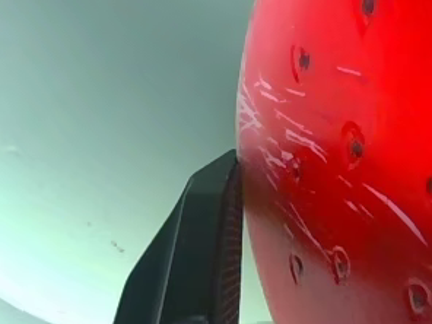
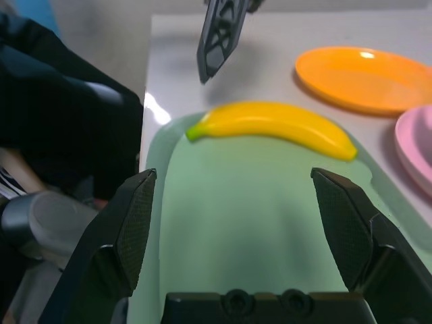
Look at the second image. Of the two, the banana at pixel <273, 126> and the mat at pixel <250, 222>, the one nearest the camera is the mat.
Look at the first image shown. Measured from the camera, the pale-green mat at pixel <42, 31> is 15.7 centimetres away.
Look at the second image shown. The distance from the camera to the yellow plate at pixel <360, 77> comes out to 38.2 centimetres.
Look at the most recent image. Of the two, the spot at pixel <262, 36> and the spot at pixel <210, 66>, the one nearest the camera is the spot at pixel <210, 66>.
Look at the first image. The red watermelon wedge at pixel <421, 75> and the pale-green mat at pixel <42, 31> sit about 11.1 centimetres from each other.
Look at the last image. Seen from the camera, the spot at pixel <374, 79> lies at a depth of 37.9 centimetres.
